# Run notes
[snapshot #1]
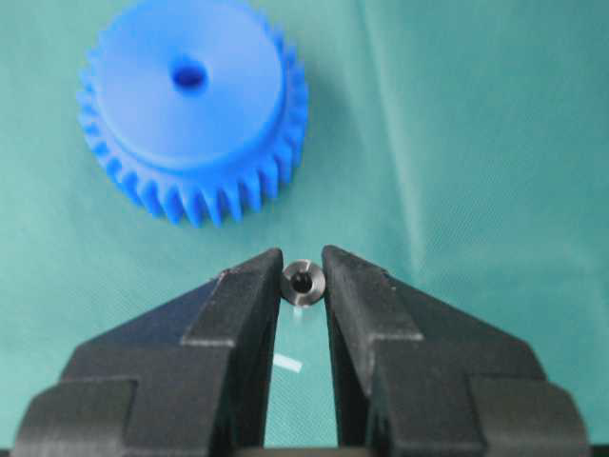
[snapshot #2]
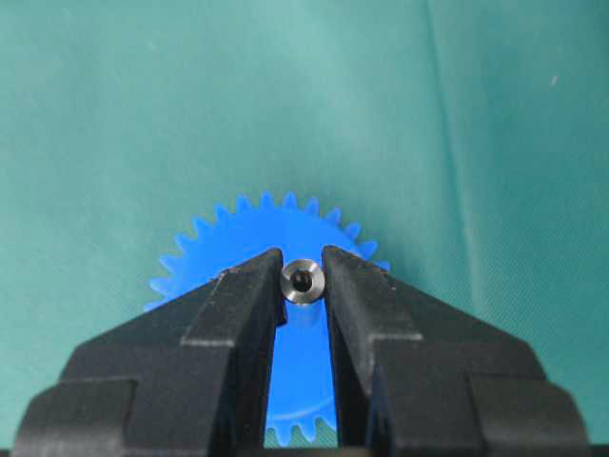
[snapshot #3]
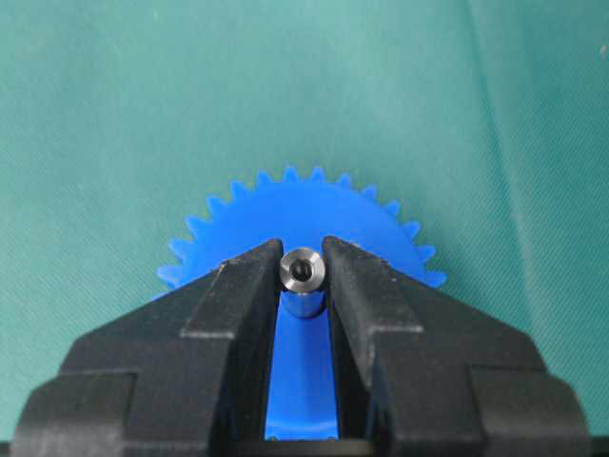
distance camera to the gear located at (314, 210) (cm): 19.6
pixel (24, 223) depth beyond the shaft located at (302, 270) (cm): 7.3
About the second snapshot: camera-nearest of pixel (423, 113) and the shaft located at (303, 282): shaft located at (303, 282)
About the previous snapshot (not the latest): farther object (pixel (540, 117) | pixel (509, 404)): pixel (540, 117)
